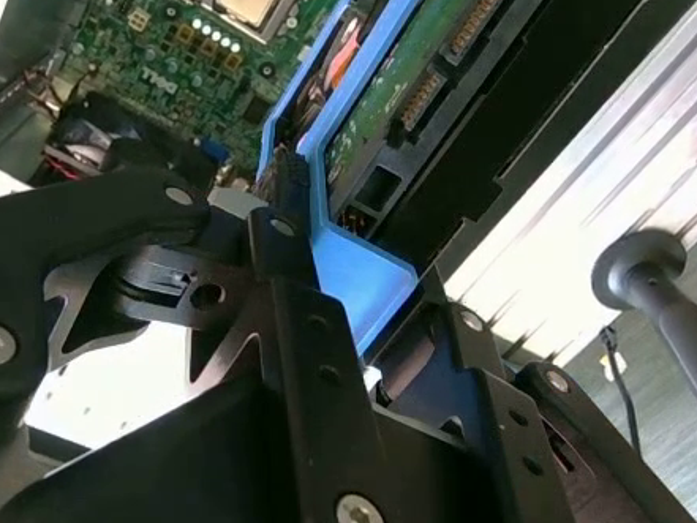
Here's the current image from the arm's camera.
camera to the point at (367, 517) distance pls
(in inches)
~2.6 inches
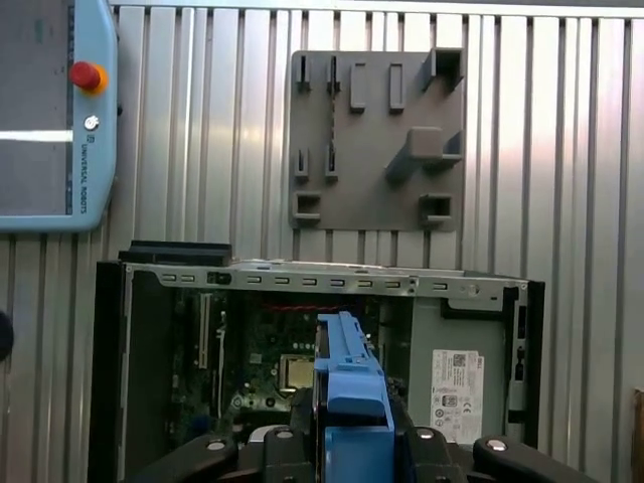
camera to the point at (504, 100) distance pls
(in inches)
~19.1 inches
